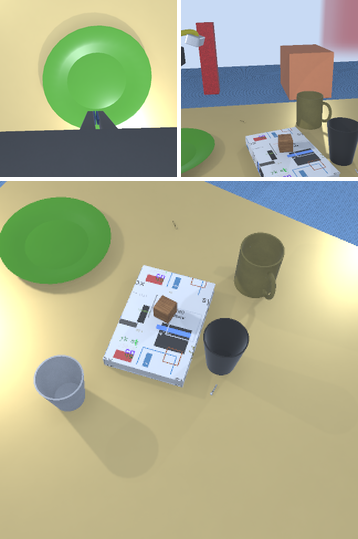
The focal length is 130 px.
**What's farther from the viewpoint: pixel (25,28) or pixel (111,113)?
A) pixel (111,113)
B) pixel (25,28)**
A) pixel (111,113)

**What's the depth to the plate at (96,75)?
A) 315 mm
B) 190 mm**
A) 315 mm

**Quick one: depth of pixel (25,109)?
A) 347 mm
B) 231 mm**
A) 347 mm

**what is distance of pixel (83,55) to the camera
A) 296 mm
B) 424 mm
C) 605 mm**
A) 296 mm

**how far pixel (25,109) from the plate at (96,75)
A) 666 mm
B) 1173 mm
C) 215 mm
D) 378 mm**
C) 215 mm

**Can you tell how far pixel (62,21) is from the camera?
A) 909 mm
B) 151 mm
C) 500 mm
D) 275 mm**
D) 275 mm

